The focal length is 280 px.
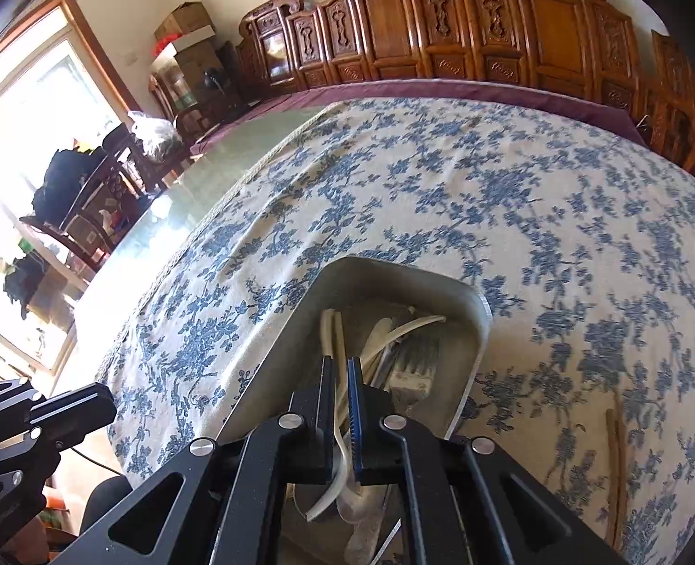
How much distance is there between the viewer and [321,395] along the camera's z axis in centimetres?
9.4

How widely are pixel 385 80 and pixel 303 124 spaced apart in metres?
0.756

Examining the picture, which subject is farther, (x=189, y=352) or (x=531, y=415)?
(x=189, y=352)

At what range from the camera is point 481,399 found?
166 millimetres

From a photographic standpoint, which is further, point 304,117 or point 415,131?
point 304,117

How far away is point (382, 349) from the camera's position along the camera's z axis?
19.8cm

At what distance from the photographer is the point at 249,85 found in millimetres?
1436

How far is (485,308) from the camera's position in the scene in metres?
0.150

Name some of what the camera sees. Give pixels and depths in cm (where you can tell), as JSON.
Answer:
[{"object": "metal tray", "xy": [476, 308], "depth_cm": 16.2}, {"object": "cream plastic fork", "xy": [338, 349]}]

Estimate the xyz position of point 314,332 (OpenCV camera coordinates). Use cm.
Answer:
(-2.5, 3.7, 21.0)

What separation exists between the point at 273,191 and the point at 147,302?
0.260 metres

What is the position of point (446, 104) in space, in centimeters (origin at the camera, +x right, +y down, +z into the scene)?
(19.2, -34.7, 44.6)

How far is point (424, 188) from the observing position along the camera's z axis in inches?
12.03

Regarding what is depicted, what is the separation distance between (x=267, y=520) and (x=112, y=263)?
740 millimetres

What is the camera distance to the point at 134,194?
0.907 meters

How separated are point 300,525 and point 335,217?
304mm

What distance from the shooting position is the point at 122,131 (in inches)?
30.78

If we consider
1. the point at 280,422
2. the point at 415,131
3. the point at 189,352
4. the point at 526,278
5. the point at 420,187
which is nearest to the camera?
the point at 280,422
